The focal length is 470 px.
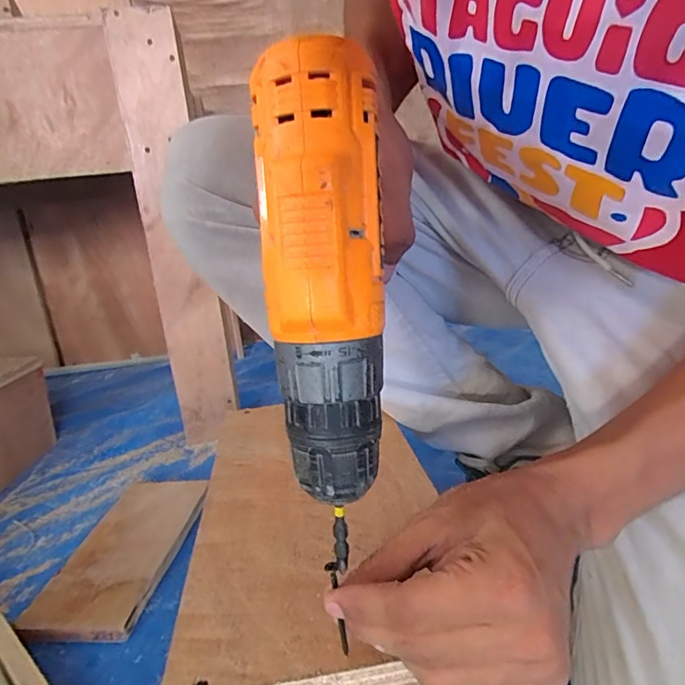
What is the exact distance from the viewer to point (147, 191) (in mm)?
745

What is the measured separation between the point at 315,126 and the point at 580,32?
0.12m

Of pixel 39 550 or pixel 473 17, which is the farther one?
pixel 39 550

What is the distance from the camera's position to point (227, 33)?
1348 mm

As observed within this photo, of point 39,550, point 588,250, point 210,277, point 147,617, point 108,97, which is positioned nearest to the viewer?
point 588,250

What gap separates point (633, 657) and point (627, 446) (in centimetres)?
11.2

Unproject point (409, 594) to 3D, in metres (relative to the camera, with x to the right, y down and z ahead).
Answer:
(0.027, 0.105, 0.195)

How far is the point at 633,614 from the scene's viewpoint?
0.841ft

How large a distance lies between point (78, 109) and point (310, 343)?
0.77m

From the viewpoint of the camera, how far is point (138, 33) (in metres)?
0.70

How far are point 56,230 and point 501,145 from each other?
1412mm

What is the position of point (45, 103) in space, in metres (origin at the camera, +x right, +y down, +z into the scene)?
(-0.466, -0.373, 0.719)

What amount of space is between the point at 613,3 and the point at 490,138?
0.335 feet

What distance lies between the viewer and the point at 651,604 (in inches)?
9.96

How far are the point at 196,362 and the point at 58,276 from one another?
0.83 m

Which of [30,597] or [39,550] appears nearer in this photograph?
[30,597]

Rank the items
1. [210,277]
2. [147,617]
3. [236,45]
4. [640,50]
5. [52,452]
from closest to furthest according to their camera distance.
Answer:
[640,50], [210,277], [147,617], [52,452], [236,45]

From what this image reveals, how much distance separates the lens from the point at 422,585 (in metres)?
0.20

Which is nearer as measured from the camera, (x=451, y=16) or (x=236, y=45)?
(x=451, y=16)

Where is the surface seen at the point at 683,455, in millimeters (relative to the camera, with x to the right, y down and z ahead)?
(166, 56, 236)

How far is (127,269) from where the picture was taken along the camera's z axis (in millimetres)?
1424

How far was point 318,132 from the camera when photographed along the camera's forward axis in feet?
0.57

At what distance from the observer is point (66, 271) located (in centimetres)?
137.8
